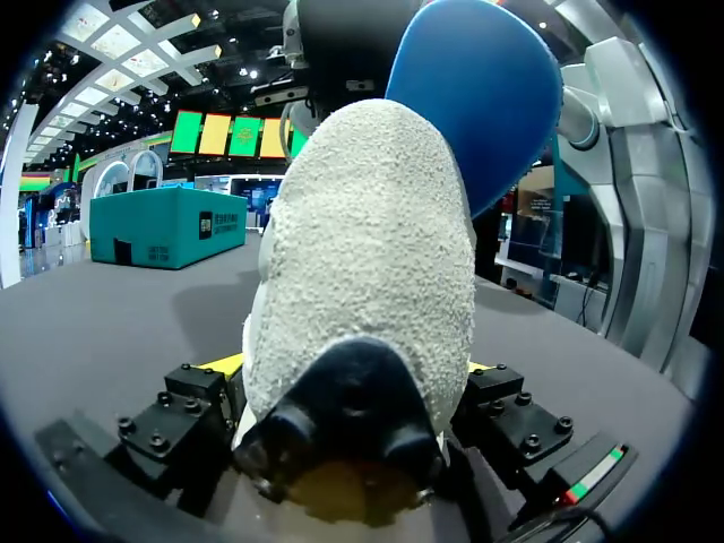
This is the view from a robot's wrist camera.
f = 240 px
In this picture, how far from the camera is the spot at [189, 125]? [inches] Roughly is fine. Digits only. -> 154
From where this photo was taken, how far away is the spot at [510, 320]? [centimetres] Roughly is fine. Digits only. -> 25
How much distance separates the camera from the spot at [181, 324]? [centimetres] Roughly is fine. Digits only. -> 17
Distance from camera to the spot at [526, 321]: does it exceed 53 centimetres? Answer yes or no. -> no
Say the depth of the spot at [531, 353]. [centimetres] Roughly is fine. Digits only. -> 17
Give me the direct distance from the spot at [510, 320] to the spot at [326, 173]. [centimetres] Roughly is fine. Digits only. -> 29
